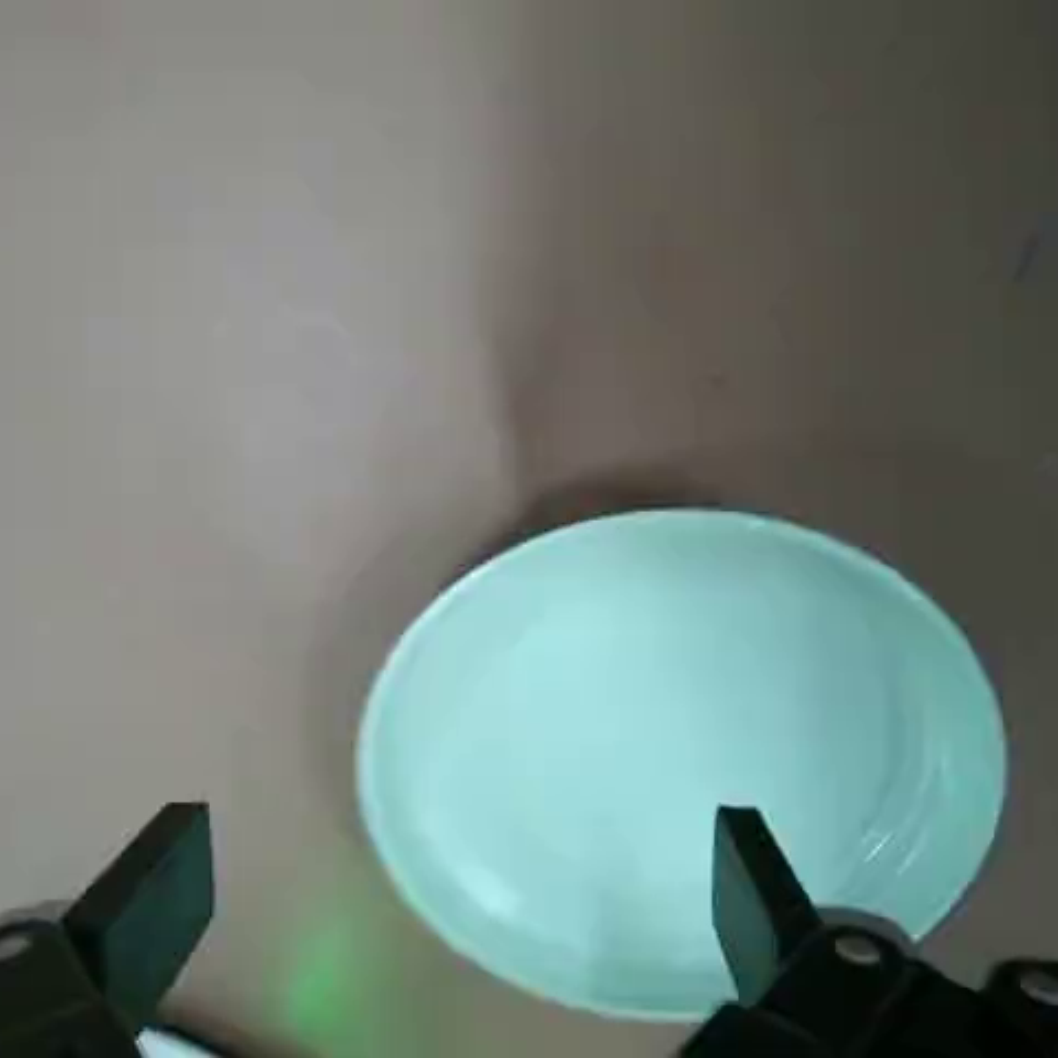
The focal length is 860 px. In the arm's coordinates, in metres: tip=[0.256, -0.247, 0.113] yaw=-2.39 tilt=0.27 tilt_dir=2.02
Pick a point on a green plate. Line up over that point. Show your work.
Green plate: at (686, 752)
Going straight down, the gripper lands at: (518, 580)
Error right in the picture ≈ 0.055 m
Error up in the picture ≈ -0.070 m
Picture right, in the arm's axes = (cos(yaw), sin(yaw)) = (cos(-2.39), sin(-2.39)) = (-0.731, -0.683)
Picture up, in the arm's axes = (-sin(yaw), cos(yaw)) = (0.683, -0.731)
Move = error right * picture right + error up * picture up = 0.055 * (-0.731, -0.683) + (-0.070) * (0.683, -0.731) = (-0.088, 0.014) m
Target = tip + move = (0.256, -0.247) + (-0.088, 0.014) = (0.168, -0.233) m
Distance to move = sqrt((-0.088)^2 + 0.014^2) = 0.089 m
Lined up to begin with (within 0.02 m)? 0.089 >= 0.02, so no
